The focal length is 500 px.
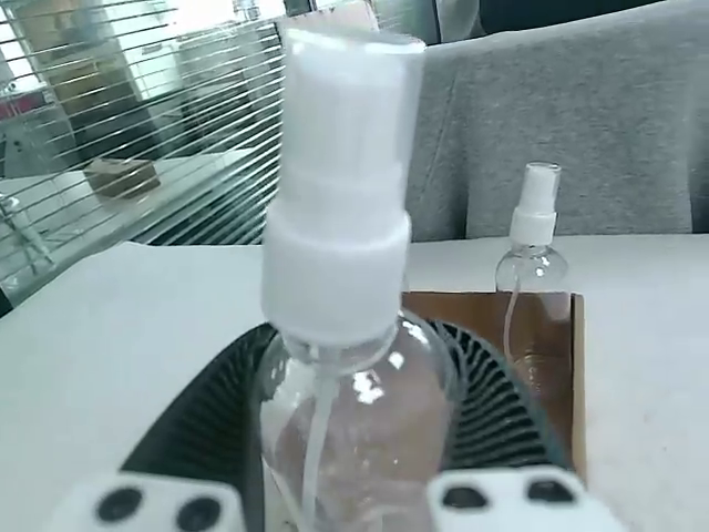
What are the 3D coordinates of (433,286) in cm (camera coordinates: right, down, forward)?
(7.7, 2.2, 55.3)

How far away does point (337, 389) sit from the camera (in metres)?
0.100

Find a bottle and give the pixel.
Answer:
[532, 249]

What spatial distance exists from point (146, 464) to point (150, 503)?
1.2 cm

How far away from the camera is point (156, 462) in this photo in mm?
86

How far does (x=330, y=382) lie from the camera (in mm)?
100

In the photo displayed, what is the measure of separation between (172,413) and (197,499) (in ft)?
0.074

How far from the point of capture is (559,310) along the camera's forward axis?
12.74 inches

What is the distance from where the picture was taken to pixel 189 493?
0.076 m

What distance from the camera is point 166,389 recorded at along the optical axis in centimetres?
50.4

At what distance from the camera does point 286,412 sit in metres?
0.102

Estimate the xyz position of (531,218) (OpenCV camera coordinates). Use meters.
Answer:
(0.098, -0.028, 0.293)

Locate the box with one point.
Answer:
[479,315]

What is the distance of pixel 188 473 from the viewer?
0.086 meters

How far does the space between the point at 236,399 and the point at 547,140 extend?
47.3 centimetres

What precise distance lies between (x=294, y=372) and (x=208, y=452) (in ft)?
0.070
